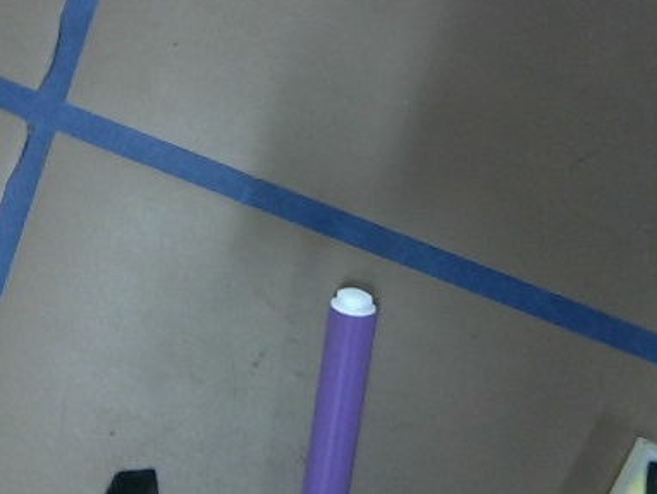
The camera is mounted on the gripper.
camera to point (135,228) distance pls 271 mm
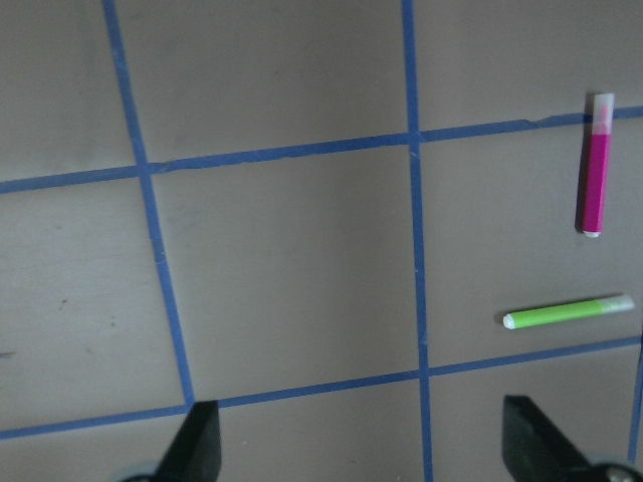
camera to point (597,360) distance pls 498 mm
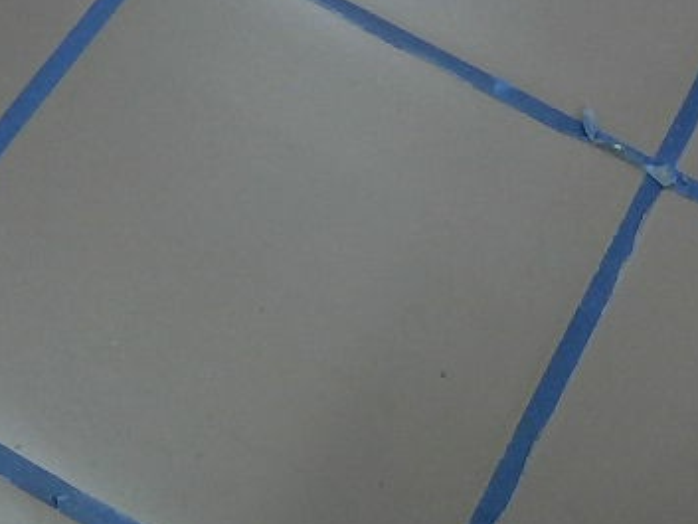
camera to point (236,370) distance pls 352 mm
